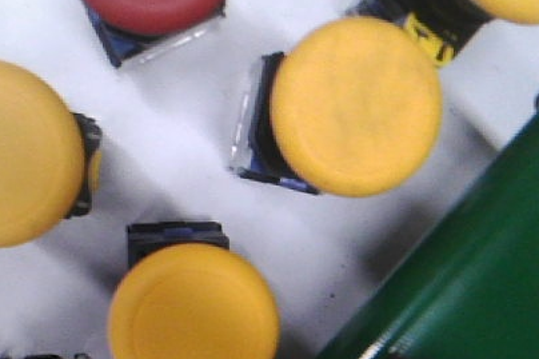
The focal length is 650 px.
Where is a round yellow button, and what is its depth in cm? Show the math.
Pixel: (355, 95)
Edge pixels: (294, 169), (417, 46)
Apparent size = sqrt((417 - 294)^2 + (169 - 46)^2) = 174 px
Real size ≈ 3.7 cm
Depth = focal length * real size / apparent size = 650 * 3.7 / 174 = 13.8 cm
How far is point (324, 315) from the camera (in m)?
0.23
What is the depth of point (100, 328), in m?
0.22
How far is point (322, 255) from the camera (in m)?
0.22
